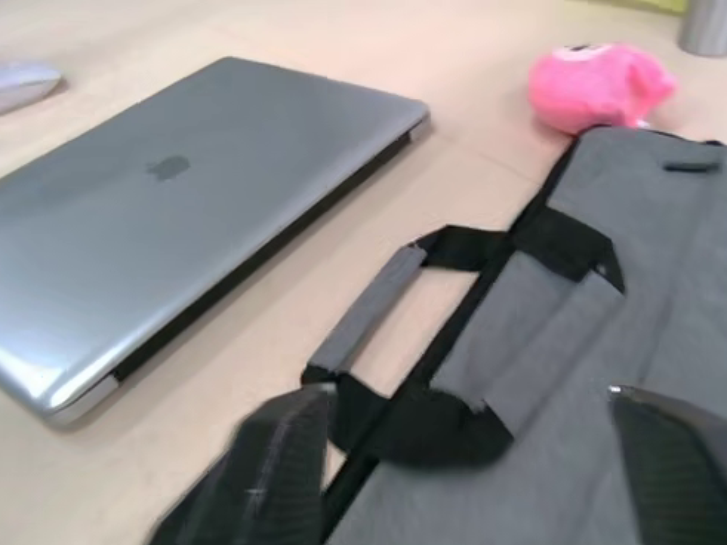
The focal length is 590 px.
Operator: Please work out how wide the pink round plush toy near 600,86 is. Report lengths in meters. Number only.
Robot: 0.052
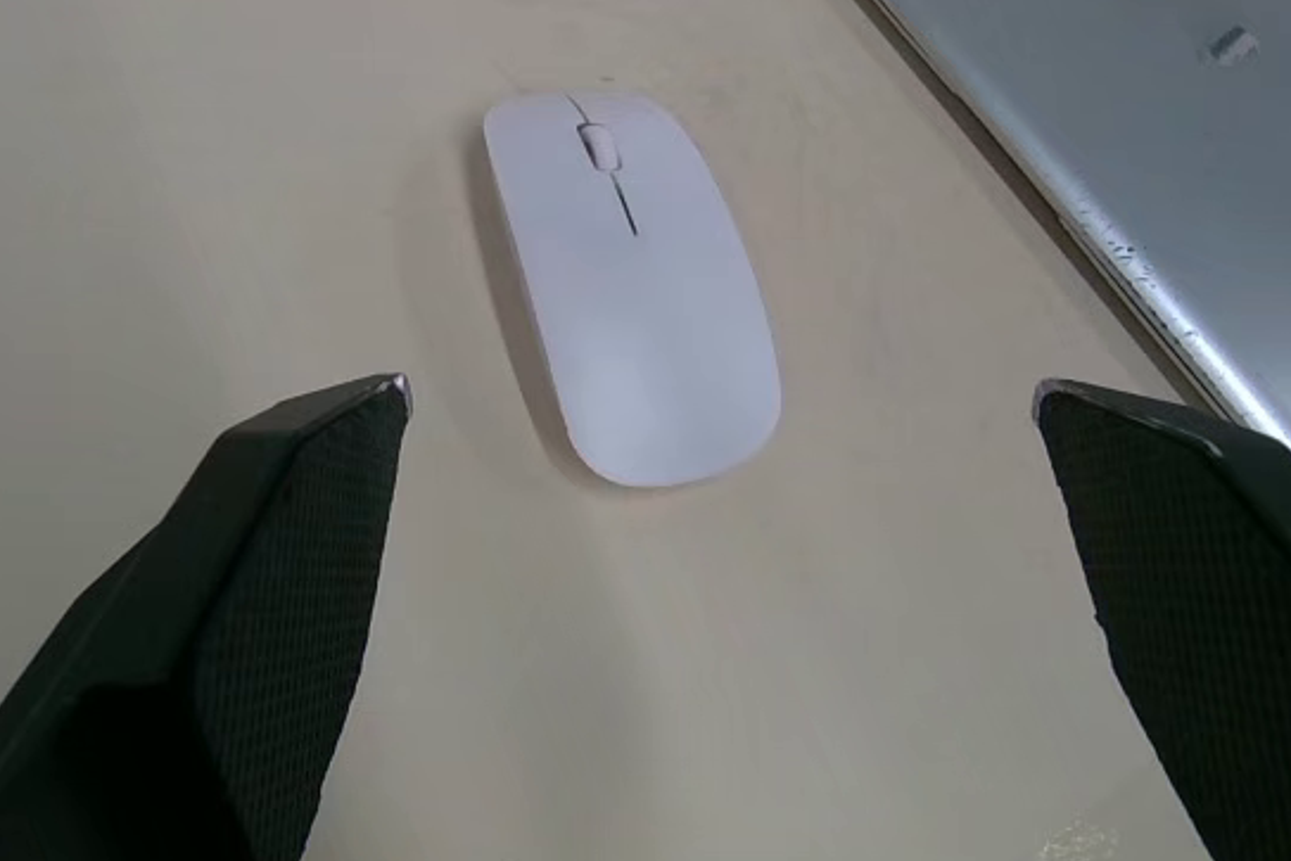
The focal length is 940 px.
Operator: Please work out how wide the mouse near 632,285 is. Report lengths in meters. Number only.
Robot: 0.056
